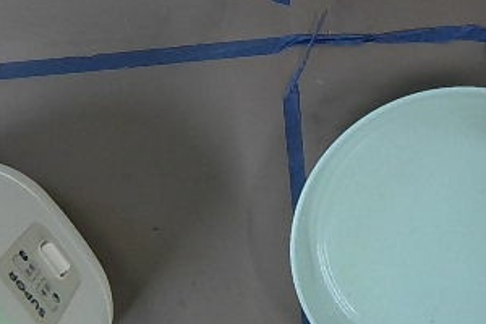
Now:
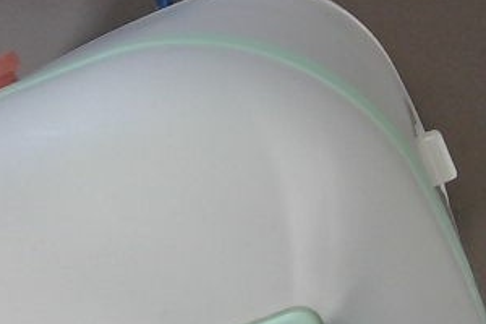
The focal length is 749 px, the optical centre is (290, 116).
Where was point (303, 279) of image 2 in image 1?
out of view
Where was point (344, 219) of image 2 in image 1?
out of view
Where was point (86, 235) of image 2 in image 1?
out of view
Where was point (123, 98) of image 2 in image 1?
out of view
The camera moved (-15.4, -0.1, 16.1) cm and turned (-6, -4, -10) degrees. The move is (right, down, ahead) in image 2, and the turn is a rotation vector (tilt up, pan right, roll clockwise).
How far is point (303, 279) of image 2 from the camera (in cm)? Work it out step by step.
In image 1: out of view, so can't triangulate
Depth ~ 15.1 cm
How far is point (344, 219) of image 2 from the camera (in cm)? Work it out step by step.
In image 1: out of view, so can't triangulate
Depth ~ 15.2 cm
